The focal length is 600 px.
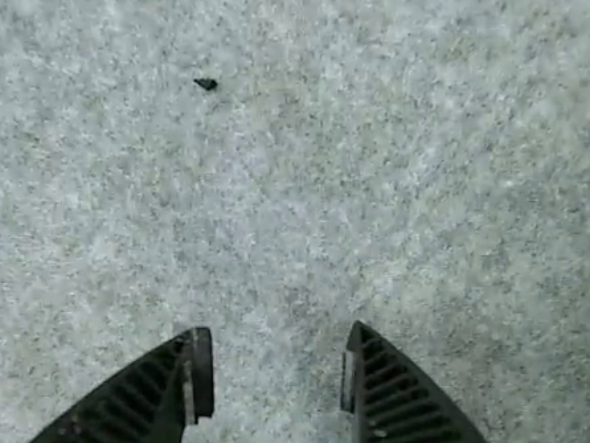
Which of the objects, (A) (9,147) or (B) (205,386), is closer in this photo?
(B) (205,386)

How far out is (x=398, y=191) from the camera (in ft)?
0.552

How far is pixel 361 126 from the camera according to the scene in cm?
16.8

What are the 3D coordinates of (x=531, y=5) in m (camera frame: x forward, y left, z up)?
(0.169, -0.062, 0.057)

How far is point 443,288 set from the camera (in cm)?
16.8

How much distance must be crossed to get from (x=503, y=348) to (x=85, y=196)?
123 mm

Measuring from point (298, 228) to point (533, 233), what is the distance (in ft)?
0.204

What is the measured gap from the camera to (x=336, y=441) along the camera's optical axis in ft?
0.548

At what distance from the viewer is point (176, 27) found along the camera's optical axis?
0.169 meters

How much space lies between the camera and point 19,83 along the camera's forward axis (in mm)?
168

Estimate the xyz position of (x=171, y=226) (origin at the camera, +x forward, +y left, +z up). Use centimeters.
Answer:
(16.8, 3.5, -0.1)

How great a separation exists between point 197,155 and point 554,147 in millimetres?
96

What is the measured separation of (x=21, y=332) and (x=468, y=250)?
12.8cm

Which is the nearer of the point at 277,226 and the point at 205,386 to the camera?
the point at 205,386

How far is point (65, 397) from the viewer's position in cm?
16.8

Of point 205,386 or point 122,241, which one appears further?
point 122,241

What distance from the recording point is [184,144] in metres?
0.168

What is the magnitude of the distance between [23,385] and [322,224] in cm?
9.9

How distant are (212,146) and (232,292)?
1.64 inches

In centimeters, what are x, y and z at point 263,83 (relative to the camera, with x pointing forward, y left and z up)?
(16.9, 0.9, 3.8)

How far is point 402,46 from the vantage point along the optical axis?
16.9 cm
